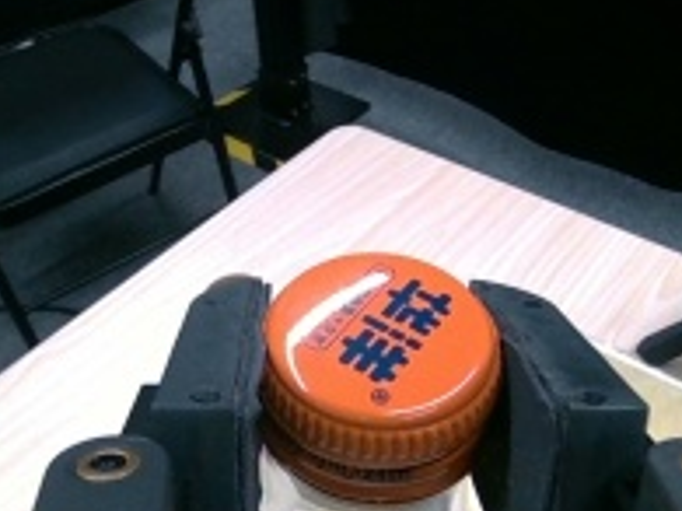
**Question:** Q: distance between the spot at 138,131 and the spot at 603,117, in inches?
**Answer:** The distance is about 35.8 inches.

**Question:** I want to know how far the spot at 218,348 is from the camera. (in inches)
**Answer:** The depth is 3.4 inches.

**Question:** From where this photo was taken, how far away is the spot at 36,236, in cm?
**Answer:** I'd estimate 163.4 centimeters.

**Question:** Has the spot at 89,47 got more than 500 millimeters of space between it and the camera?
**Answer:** Yep

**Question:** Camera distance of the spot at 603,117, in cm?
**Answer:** The camera is 153.9 centimeters from the spot at 603,117.

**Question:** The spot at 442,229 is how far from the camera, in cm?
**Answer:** Approximately 65.5 centimeters.

